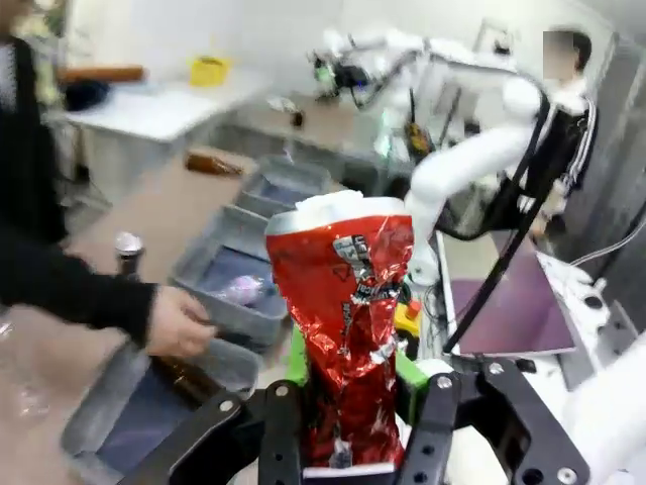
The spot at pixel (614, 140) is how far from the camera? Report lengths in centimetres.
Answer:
251.8 cm
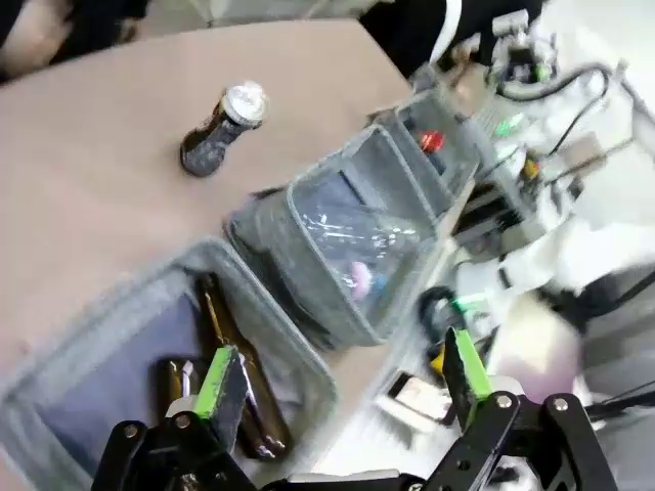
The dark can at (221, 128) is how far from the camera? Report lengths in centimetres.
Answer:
36.9 cm
